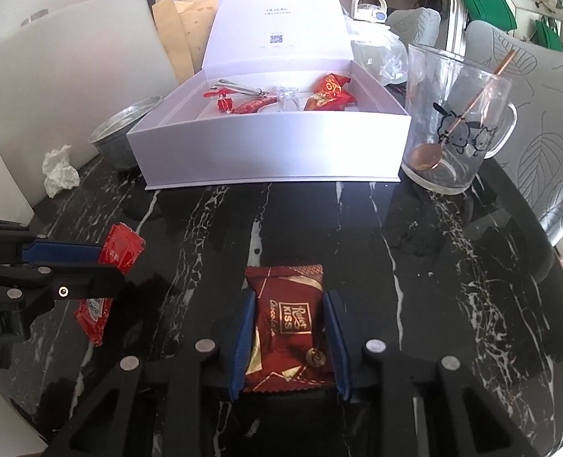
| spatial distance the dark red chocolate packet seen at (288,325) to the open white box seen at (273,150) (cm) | 12 |
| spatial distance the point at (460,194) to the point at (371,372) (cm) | 19 |
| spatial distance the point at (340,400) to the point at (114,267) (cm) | 13 |
